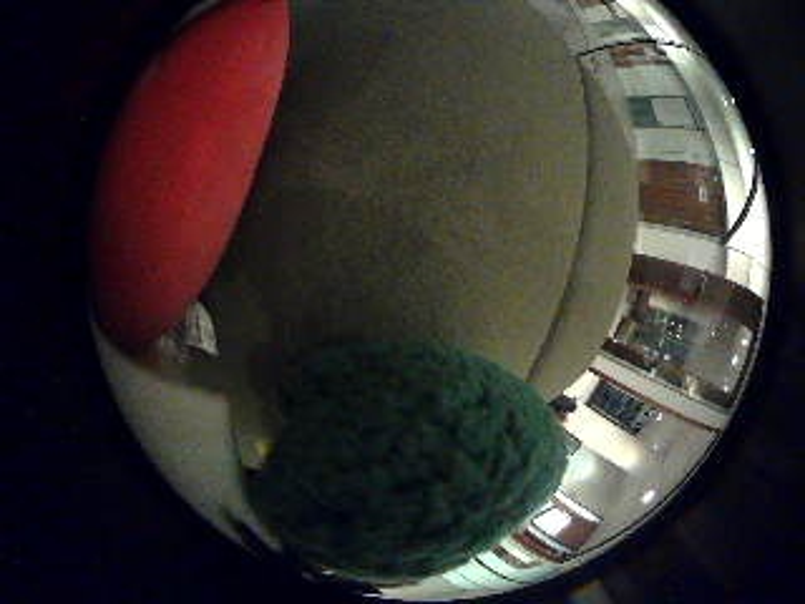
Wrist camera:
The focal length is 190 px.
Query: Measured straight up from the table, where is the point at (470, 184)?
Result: Around 0.0 cm.
